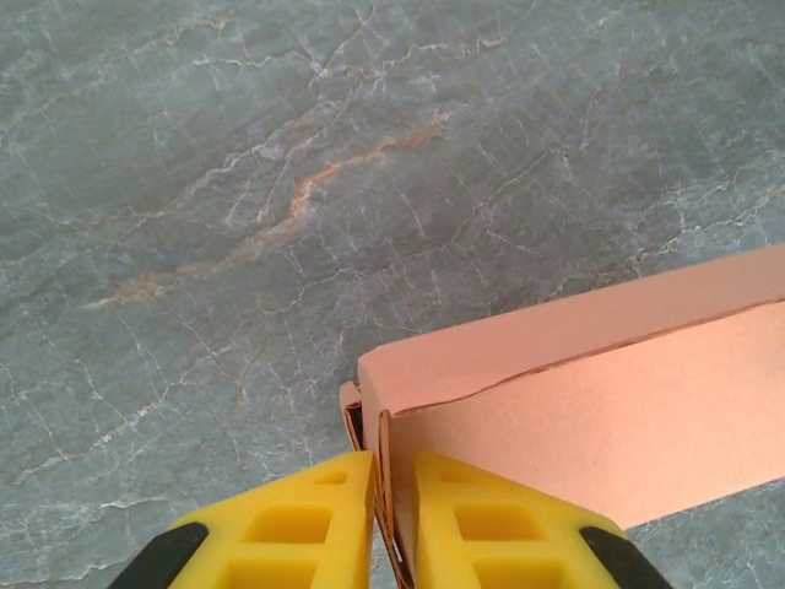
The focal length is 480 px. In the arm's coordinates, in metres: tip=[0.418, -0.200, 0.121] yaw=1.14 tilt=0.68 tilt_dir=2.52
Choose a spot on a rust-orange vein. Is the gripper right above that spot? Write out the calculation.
Rust-orange vein: pixel (307, 190)
Going straight down, the gripper lands at: (392, 474)
Error right in the image ≈ -0.023 m
Error up in the image ≈ 0.106 m
Image right, in the arm's axes = (cos(yaw), sin(yaw)) = (cos(1.14), sin(1.14)) = (0.418, 0.909)
Image up, in the arm's axes = (-sin(yaw), cos(yaw)) = (-0.909, 0.418)
Move = error right × image right + error up × image up = -0.023 × (0.418, 0.909) + 0.106 × (-0.909, 0.418) = (-0.106, 0.023) m
Target = tip + move = (0.418, -0.200) + (-0.106, 0.023) = (0.312, -0.177) m
Distance to move = √((-0.106)² + 0.023²) = 0.108 m
Lined up (within 0.02 m)? 0.108 ≥ 0.02, so no
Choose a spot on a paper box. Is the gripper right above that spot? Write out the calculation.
Paper box: pixel (588, 393)
Going straight down, the gripper lands at: (392, 474)
Error right in the image ≈ 0.040 m
Error up in the image ≈ 0.015 m
Image right, in the arm's axes = (cos(yaw), sin(yaw)) = (cos(1.14), sin(1.14)) = (0.418, 0.909)
Image up, in the arm's axes = (-sin(yaw), cos(yaw)) = (-0.909, 0.418)
Move = error right × image right + error up × image up = 0.040 × (0.418, 0.909) + 0.015 × (-0.909, 0.418) = (0.003, 0.043) m
Target = tip + move = (0.418, -0.200) + (0.003, 0.043) = (0.421, -0.157) m
Distance to move = √(0.003² + 0.043²) = 0.043 m
Lined up (within 0.02 m)? 0.043 ≥ 0.02, so no
